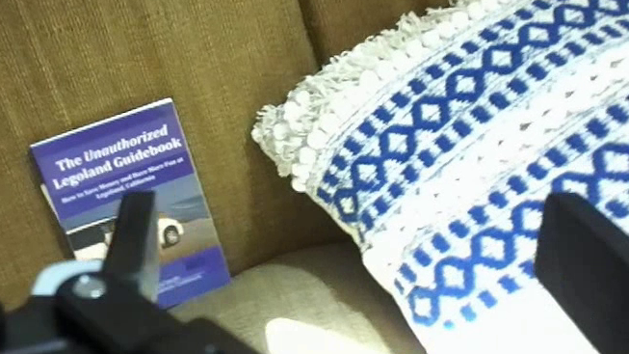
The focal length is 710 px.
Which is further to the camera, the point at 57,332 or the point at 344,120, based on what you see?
the point at 344,120

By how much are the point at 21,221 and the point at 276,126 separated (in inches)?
11.54

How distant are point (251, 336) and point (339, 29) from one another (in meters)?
0.342

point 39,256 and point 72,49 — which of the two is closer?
point 72,49

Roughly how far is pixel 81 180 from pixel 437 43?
393 millimetres

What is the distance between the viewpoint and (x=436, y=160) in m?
0.675

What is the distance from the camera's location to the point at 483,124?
0.676 m

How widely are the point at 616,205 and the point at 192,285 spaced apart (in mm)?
435

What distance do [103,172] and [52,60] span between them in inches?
5.07

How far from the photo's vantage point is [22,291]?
752 millimetres

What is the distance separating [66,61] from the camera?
0.688 meters

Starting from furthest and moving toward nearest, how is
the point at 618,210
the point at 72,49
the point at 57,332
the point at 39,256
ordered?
the point at 39,256, the point at 72,49, the point at 618,210, the point at 57,332

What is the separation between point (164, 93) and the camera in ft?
2.406

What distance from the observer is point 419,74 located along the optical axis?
0.713m

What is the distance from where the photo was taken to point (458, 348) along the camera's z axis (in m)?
0.625

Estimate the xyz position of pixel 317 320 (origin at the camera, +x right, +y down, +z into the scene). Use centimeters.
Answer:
(0.1, 14.0, 70.5)

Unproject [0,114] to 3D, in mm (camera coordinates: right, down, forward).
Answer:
(-321, -64, 684)

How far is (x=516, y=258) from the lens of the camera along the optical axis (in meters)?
0.623

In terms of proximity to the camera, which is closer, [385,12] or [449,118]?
[449,118]

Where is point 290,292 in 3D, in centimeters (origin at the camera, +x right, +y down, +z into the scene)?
(-2.7, 11.9, 74.0)

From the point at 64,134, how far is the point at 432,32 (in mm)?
393

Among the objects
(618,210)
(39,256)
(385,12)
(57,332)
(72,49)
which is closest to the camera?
(57,332)

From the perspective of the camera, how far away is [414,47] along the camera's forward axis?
731 mm
